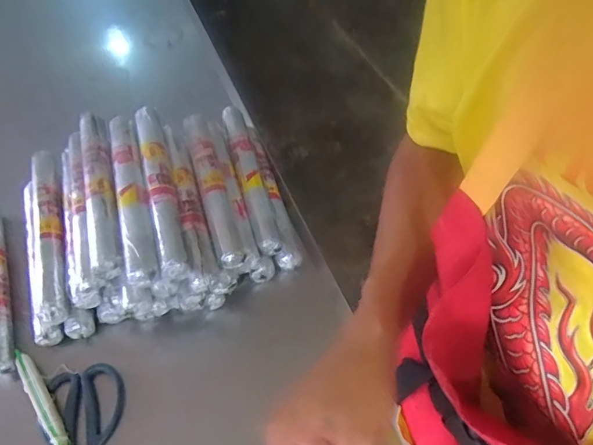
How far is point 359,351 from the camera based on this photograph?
1.000 feet

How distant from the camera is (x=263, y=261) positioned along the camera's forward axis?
2.029 feet

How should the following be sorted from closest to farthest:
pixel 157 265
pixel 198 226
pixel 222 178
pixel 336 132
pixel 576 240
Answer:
pixel 576 240
pixel 157 265
pixel 198 226
pixel 222 178
pixel 336 132

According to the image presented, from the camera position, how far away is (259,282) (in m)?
0.63

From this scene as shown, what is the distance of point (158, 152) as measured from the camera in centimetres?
63.4

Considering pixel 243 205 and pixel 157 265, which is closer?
pixel 157 265

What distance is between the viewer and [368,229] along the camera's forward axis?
5.906ft

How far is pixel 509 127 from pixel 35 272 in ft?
1.92

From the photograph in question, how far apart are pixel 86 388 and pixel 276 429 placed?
1.199 ft

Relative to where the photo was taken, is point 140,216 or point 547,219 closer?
point 547,219

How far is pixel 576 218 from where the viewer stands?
249 millimetres

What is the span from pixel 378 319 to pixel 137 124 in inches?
19.50

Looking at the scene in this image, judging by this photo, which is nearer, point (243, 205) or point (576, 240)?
point (576, 240)

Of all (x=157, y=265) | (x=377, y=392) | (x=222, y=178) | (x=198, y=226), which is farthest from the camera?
(x=222, y=178)

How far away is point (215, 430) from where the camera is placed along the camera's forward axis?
0.73 m

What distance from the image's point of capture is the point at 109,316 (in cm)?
58.9

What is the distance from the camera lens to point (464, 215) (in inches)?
11.60

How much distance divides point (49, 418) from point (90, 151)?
338mm

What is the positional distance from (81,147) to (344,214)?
1286 millimetres

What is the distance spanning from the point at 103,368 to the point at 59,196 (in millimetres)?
262

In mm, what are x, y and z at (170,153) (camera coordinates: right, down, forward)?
(-183, -101, 671)

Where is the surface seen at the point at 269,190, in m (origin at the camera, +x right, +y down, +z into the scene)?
(-0.041, -0.049, 0.694)

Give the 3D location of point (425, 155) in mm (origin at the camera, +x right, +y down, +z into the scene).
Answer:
(113, -59, 405)
